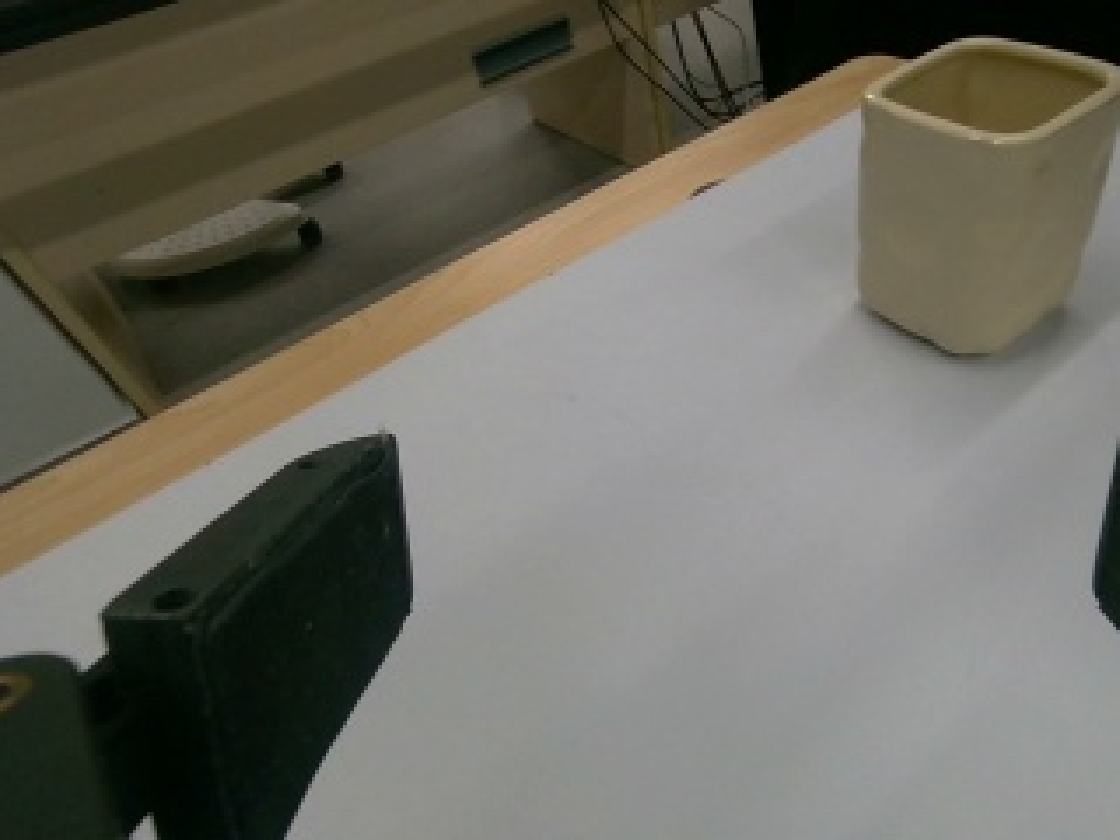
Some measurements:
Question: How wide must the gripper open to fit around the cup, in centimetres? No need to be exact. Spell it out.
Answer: ten centimetres

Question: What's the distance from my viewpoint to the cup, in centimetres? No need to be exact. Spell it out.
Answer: twenty-eight centimetres

